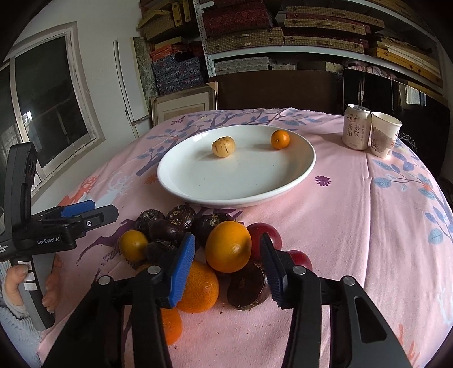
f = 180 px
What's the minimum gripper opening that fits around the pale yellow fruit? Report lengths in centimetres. 4.3 cm
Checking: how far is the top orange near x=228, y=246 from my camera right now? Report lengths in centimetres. 12.0 cm
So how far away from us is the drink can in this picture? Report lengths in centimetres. 26.5 cm
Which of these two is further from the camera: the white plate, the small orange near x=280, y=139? The small orange
